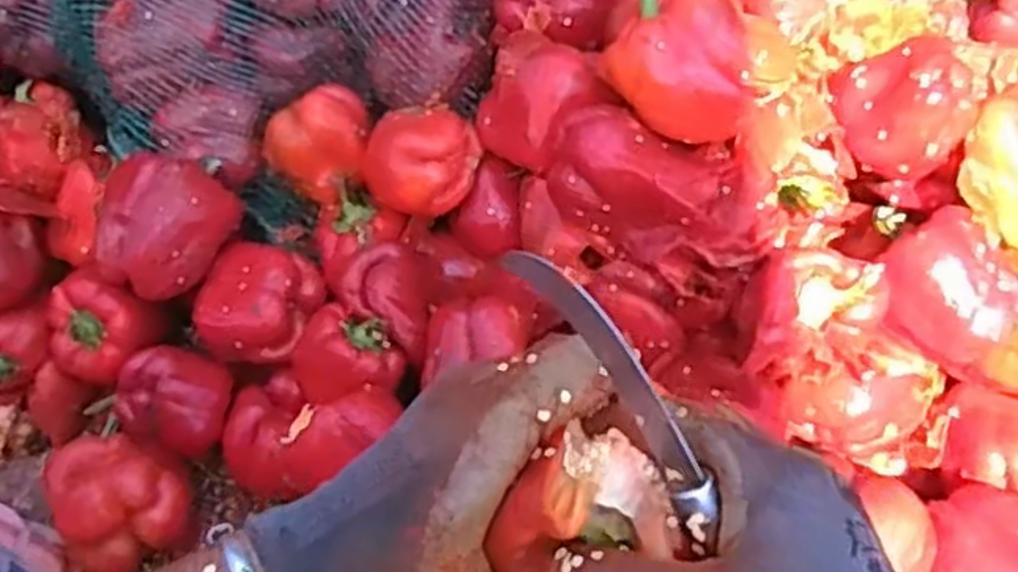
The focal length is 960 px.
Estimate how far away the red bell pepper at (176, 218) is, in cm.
71.8
